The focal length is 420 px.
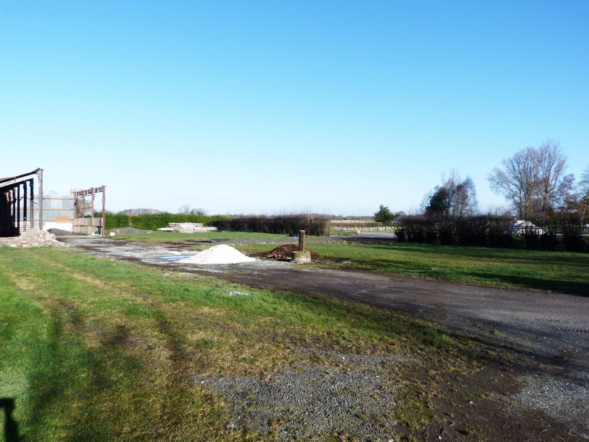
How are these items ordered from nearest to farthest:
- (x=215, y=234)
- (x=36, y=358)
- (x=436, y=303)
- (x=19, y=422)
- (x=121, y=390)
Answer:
(x=19, y=422), (x=121, y=390), (x=36, y=358), (x=436, y=303), (x=215, y=234)

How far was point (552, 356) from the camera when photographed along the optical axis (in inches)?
217

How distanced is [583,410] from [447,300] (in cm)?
556

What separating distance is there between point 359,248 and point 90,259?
1535 cm

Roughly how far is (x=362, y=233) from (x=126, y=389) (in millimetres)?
47602

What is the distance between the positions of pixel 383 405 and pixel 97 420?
2.47 metres

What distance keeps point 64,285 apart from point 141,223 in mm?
44840

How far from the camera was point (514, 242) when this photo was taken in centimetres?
2897

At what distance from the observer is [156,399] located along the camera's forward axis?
12.7 feet

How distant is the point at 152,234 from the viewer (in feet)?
137

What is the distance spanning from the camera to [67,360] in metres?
4.75

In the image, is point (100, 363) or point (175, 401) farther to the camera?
point (100, 363)

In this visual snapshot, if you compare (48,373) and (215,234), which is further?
(215,234)

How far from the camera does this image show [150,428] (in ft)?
11.1

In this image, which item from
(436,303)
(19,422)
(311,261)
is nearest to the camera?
(19,422)

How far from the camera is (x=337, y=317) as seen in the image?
7363 mm

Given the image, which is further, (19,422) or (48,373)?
(48,373)

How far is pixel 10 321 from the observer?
6.29 meters

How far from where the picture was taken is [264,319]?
23.0 feet

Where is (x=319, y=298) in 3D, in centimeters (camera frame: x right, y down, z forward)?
(53, 167, 910)

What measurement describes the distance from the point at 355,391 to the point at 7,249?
20.9 metres

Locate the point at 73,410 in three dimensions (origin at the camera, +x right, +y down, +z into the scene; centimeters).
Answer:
(-189, 161, 361)

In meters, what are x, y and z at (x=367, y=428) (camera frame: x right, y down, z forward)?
(0.60, 1.70, 3.48)
